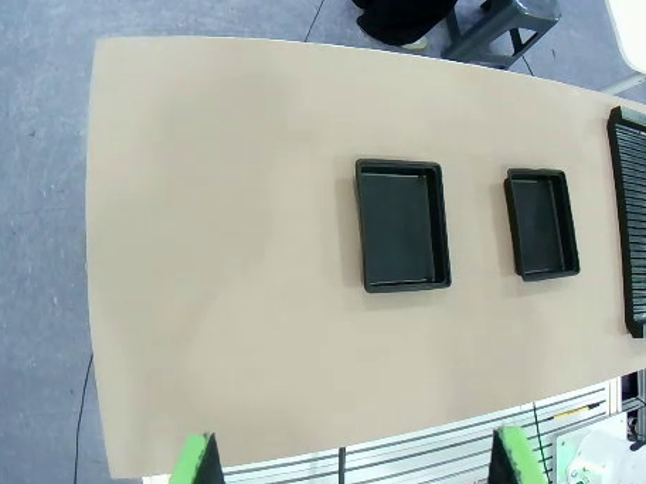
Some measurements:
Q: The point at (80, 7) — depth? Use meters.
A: 1.459
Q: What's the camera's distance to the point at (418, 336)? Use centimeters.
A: 73.5
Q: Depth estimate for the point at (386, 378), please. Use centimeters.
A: 70.9
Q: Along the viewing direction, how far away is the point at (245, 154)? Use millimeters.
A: 687
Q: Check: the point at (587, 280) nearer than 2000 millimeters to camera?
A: yes
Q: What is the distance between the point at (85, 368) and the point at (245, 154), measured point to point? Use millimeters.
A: 1014
